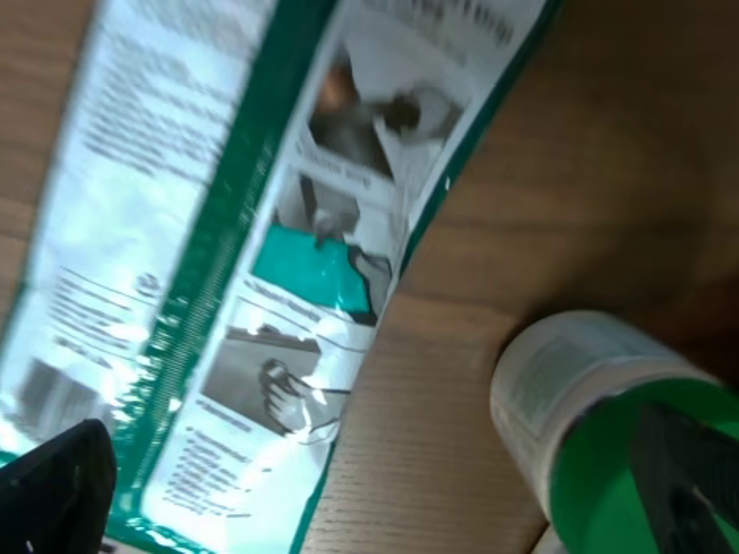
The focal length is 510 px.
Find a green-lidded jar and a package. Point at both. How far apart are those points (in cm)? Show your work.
Green-lidded jar: at (586, 370), depth ~ 15.7 cm
Package: at (280, 109), depth ~ 16.3 cm
Difference in the image plane ~ 12.6 cm
Depth difference = 16.3 - 15.7 = 0.6 cm
Straight-line distance = sqrt(difference in the image plane**2 + depth difference**2) = sqrt(12.6**2 + 0.6**2) = 12.6 cm
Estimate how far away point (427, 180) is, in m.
0.178
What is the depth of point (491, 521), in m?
0.225
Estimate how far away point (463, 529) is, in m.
0.225
